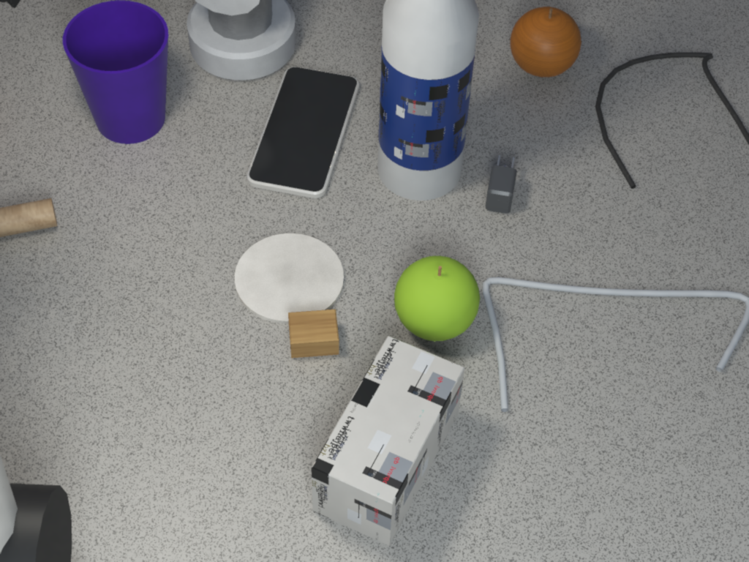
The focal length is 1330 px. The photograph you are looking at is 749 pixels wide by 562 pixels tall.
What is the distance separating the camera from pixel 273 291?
1.11m

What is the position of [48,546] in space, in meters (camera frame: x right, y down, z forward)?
(-0.195, 0.159, 0.797)

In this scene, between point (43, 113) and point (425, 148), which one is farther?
point (43, 113)

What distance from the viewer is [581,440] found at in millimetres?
1036

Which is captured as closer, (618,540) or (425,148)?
(618,540)

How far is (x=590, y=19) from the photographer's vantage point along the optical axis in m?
1.32

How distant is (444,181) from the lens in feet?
3.82

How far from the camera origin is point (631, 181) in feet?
3.90

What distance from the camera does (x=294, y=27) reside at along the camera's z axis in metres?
1.26

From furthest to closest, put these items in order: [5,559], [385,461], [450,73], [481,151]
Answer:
[481,151]
[450,73]
[385,461]
[5,559]

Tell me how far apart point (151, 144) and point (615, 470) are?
50.8 cm

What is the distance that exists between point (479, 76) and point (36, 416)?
52.6 centimetres

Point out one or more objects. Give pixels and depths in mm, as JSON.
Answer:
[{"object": "plug", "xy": [501, 188], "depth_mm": 1149}, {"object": "phone", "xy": [303, 132], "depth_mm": 1210}]

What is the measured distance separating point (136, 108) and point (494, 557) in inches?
19.68

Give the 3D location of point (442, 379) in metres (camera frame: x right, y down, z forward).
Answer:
(0.051, 0.073, 0.985)

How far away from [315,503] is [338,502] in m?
0.03

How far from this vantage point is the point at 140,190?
3.859 ft

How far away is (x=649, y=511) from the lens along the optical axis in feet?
3.29
